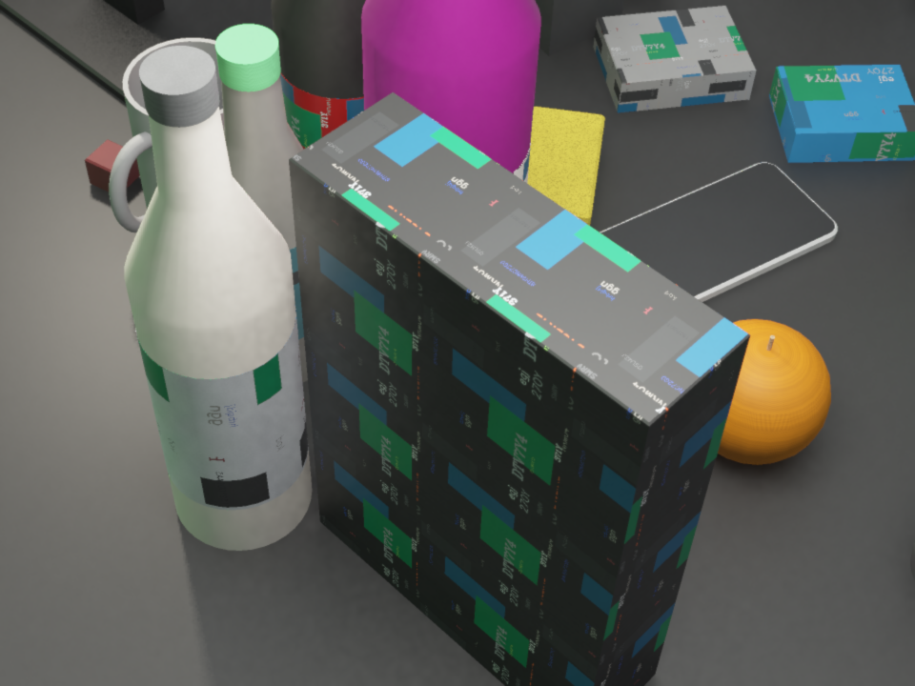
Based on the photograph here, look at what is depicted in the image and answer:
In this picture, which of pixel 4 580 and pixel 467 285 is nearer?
pixel 467 285

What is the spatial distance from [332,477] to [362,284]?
0.175 meters

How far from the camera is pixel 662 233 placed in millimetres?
937

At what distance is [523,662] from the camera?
0.707 metres

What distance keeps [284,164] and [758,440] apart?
0.958ft

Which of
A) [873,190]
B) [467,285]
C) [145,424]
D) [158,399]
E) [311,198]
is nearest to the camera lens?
[467,285]

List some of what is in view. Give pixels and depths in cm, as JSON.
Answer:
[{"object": "box", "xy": [673, 59], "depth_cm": 101.7}]

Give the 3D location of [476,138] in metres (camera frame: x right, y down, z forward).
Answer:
(0.009, -0.101, 0.721)

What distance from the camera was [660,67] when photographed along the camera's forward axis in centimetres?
101.1

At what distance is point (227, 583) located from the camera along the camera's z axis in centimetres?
77.6

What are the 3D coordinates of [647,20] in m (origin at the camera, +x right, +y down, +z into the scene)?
(0.136, -0.231, 1.043)

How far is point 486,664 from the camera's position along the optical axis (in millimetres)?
743

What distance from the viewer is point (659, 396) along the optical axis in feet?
1.699

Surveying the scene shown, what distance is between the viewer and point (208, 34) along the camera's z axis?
1049 millimetres

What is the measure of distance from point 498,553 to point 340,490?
0.410ft

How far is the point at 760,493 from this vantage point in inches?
32.33

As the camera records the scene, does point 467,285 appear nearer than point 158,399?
Yes

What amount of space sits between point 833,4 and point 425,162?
62.3 centimetres
